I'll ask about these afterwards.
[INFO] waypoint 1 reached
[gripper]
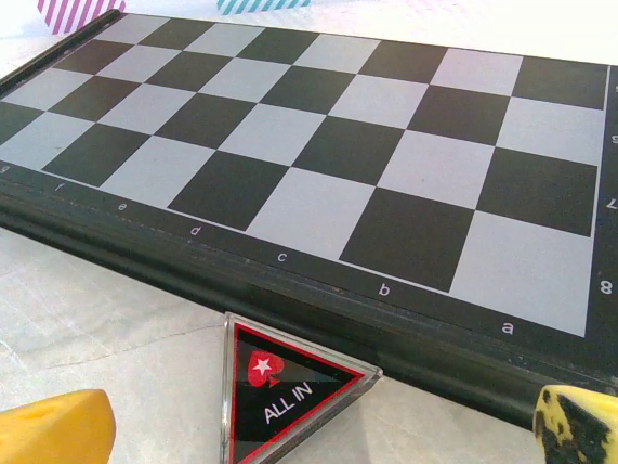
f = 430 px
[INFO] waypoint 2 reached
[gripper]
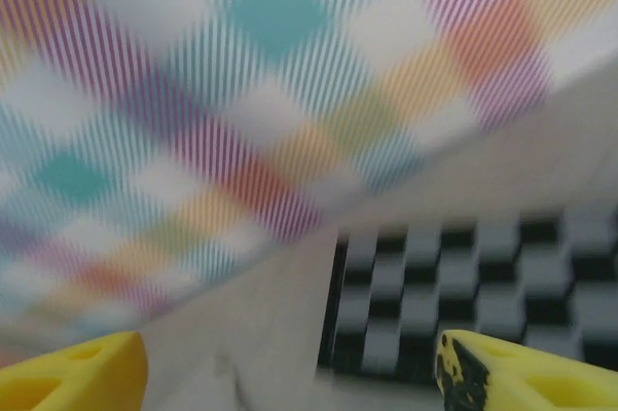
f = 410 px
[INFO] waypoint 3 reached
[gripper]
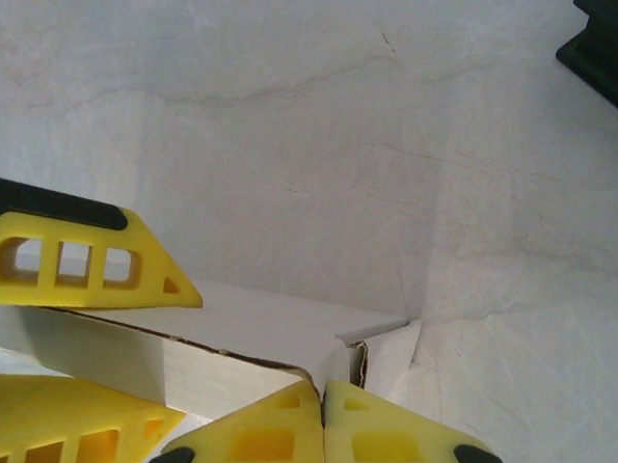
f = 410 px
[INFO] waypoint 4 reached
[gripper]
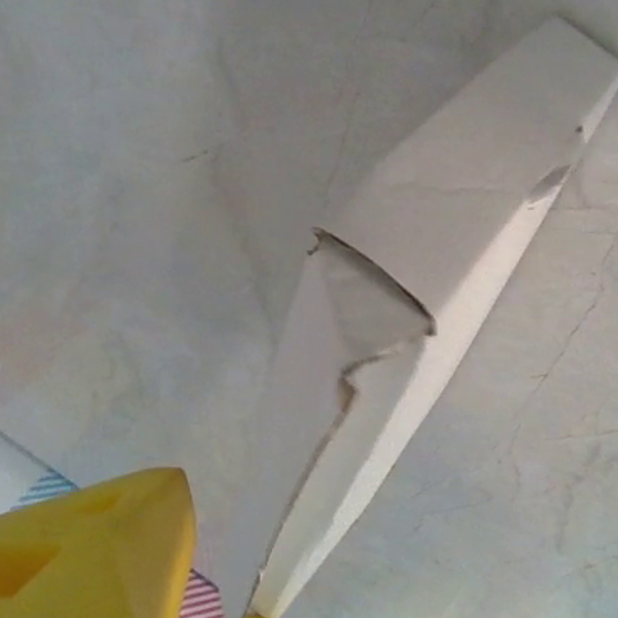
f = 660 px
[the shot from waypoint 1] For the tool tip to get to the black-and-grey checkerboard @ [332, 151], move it 0 in right, 1 in up and 5 in forward.
